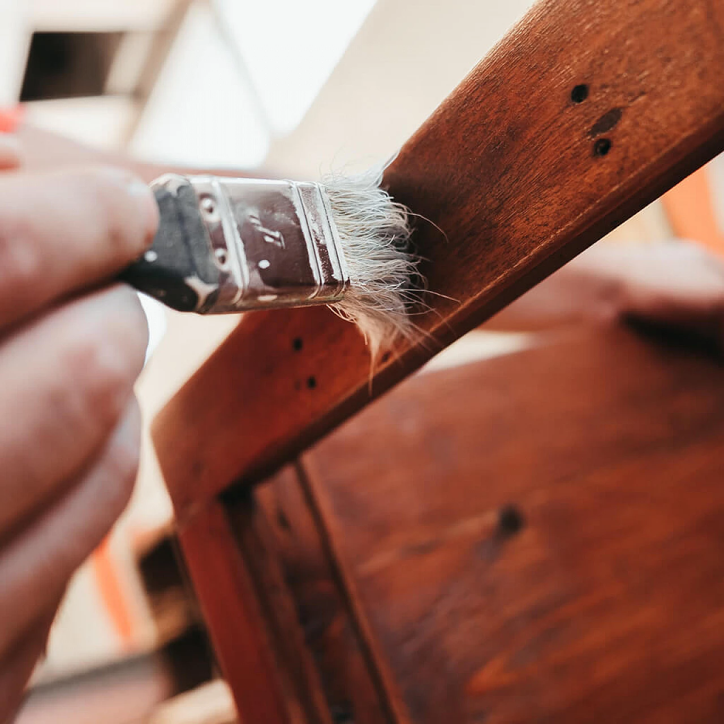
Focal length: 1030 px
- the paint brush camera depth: 11.8 inches
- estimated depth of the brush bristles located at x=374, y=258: 12.7 inches
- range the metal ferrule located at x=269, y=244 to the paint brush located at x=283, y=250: 0.2 inches
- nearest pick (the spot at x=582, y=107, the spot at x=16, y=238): the spot at x=16, y=238
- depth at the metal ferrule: 11.7 inches
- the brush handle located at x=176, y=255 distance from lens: 10.8 inches
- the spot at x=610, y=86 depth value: 10.8 inches
